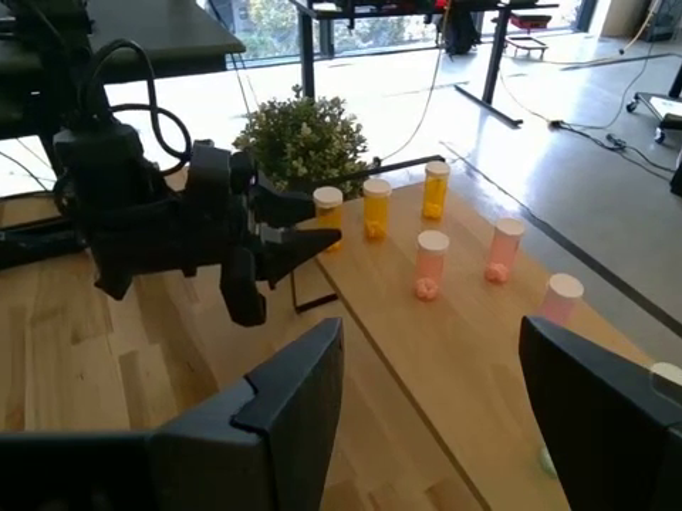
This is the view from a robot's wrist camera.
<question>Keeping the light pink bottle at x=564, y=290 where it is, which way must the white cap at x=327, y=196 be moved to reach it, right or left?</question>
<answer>right</answer>
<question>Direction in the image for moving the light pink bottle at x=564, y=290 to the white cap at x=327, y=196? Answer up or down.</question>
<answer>up</answer>
